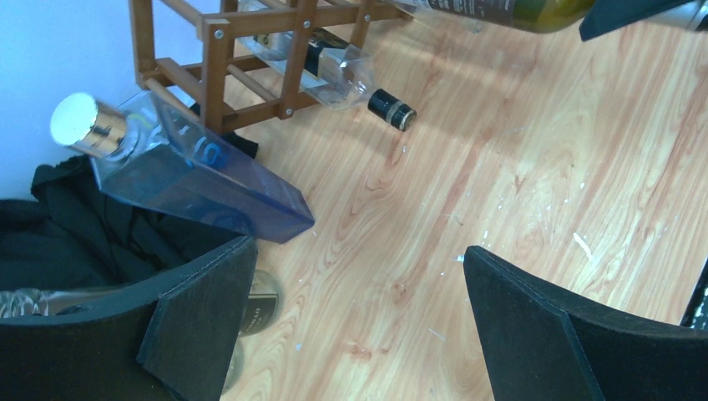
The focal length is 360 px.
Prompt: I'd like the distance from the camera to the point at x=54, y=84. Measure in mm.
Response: 428mm

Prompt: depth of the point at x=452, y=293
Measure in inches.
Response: 17.0in

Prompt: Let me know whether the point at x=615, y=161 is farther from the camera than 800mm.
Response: No

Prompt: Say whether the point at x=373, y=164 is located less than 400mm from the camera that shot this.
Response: No

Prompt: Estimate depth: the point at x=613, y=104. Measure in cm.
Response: 43.4cm

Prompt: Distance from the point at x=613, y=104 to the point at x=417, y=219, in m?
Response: 0.276m

